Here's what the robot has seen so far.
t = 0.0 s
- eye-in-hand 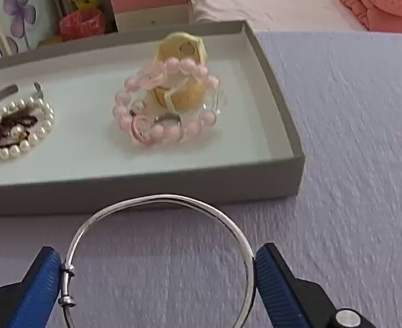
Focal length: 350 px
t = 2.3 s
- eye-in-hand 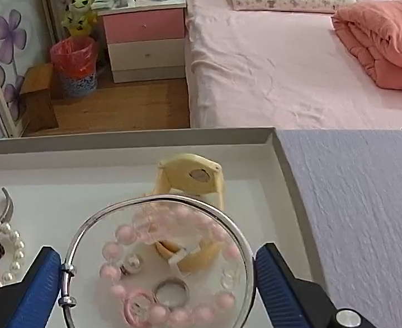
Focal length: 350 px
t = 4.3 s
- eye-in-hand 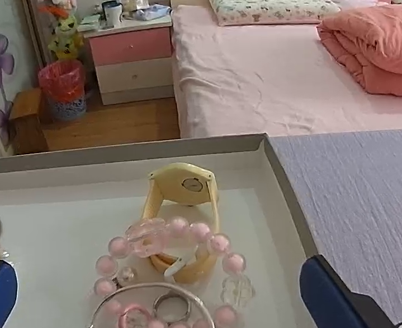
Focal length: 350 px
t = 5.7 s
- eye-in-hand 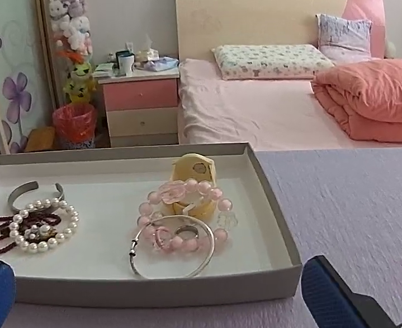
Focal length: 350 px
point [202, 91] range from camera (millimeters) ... 1674
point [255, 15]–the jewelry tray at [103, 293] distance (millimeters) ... 2150
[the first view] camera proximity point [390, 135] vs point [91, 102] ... point [390, 135]
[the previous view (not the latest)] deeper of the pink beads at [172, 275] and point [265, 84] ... point [265, 84]
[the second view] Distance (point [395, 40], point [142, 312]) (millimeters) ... 1057
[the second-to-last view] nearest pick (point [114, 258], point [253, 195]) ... point [114, 258]
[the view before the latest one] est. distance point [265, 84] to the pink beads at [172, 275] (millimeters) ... 985
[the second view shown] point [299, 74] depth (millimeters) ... 1062
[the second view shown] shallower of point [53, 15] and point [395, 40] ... point [395, 40]
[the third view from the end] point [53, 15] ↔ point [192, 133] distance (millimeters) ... 2146
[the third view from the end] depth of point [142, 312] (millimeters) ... 181
